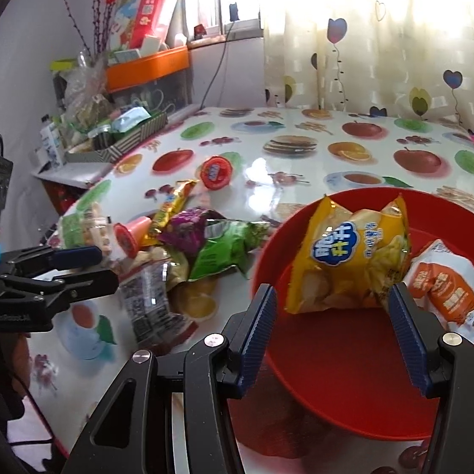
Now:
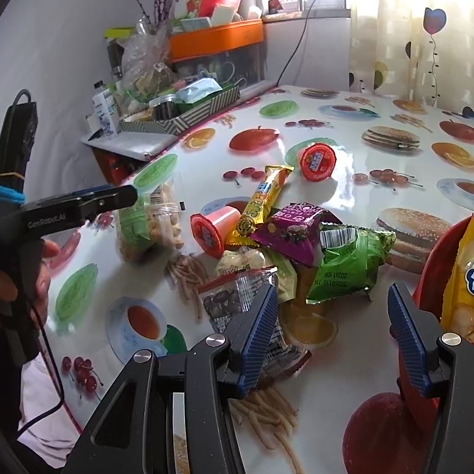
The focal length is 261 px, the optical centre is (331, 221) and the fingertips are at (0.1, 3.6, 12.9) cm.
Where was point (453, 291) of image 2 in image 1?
[303, 261]
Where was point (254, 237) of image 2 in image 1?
[159, 238]
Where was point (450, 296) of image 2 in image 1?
[300, 265]
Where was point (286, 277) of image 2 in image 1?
[179, 265]
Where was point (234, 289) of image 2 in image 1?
[139, 277]
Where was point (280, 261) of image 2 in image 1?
[176, 253]
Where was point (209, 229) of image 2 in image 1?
[126, 234]
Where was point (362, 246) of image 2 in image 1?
[230, 232]
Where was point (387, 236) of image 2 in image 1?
[259, 224]
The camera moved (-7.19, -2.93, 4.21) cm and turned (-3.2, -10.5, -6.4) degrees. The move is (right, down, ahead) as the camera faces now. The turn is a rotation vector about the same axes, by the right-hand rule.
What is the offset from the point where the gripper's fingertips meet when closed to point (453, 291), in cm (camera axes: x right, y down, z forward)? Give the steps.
In image 1: (303, 261)
Lens distortion: too large to triangulate
Estimated depth ≈ 15.8 cm
Right of the camera ≈ 8.3 cm
Down from the camera ≈ 4.7 cm
From the fingertips = (right, down, depth) - fingertips = (8.3, 4.7, 15.8) - (0.1, 3.6, 12.9) = (8.2, 1.1, 2.9) cm
Would closing now pinch that exact spot? no
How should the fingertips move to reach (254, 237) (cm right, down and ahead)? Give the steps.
In image 1: (159, 238)
Lens distortion: too large to triangulate
Estimated depth ≈ 22.4 cm
Right of the camera ≈ -6.8 cm
Down from the camera ≈ 1.4 cm
From the fingertips = (right, down, depth) - fingertips = (-6.8, 1.4, 22.4) - (0.1, 3.6, 12.9) = (-6.9, -2.2, 9.5) cm
Would closing now pinch that exact spot? no
